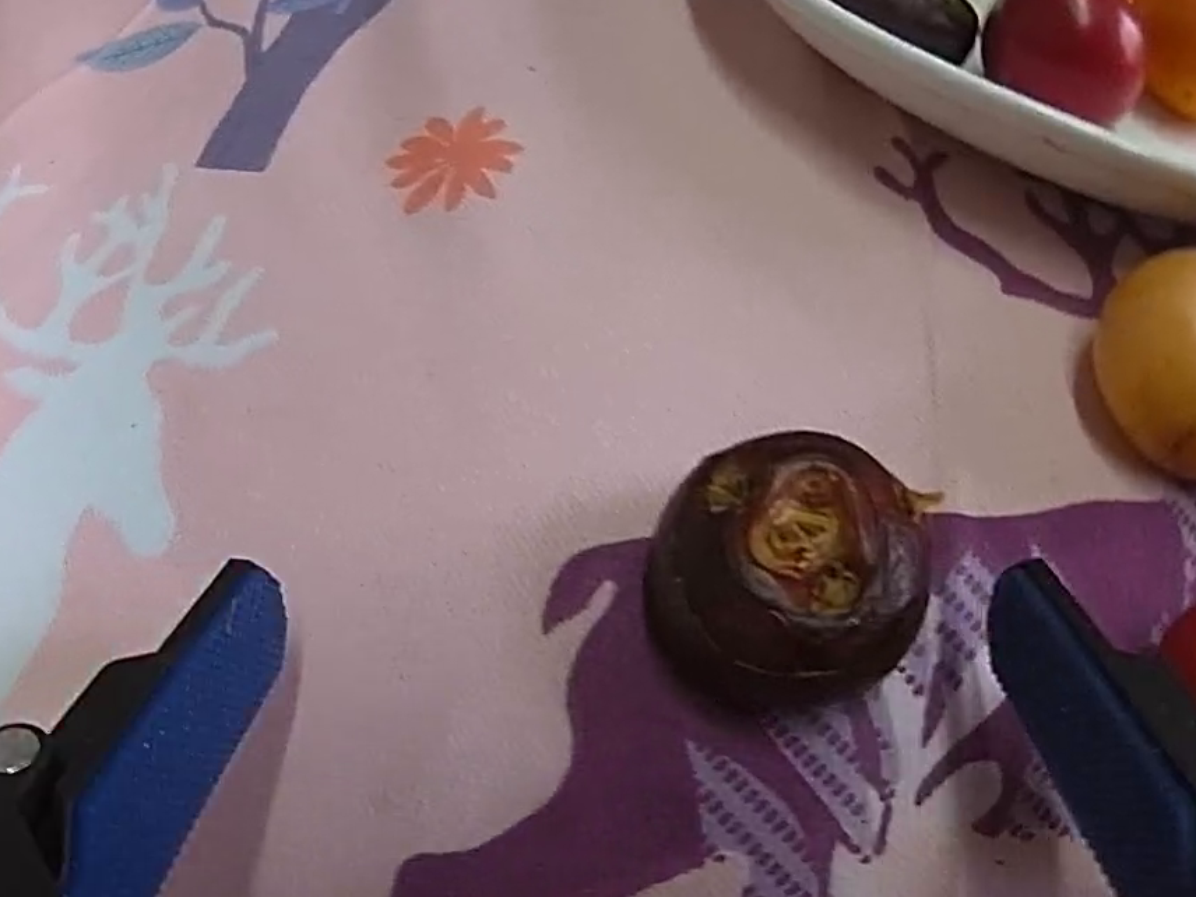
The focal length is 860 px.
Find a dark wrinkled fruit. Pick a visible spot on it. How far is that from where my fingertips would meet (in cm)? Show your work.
Where the fingertips would meet: pixel (630, 555), depth ≈ 13.1 cm
Dark wrinkled fruit: pixel (788, 567), depth ≈ 11.1 cm
Forward = object depth - fingertip depth = 11.1 - 13.1 = -2.0 cm
Right of the fingertips ≈ 2.1 cm
Down from the fingertips ≈ -0.3 cm
Straight-line distance = √(forward² + right² + down²) = √((-2.0)² + 2.1² + (-0.3)²) = 2.9 cm
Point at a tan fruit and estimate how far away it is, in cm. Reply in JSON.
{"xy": [1192, 352], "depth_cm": 12.6}
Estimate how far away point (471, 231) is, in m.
0.183
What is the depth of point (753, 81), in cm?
21.4
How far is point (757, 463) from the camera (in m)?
0.122
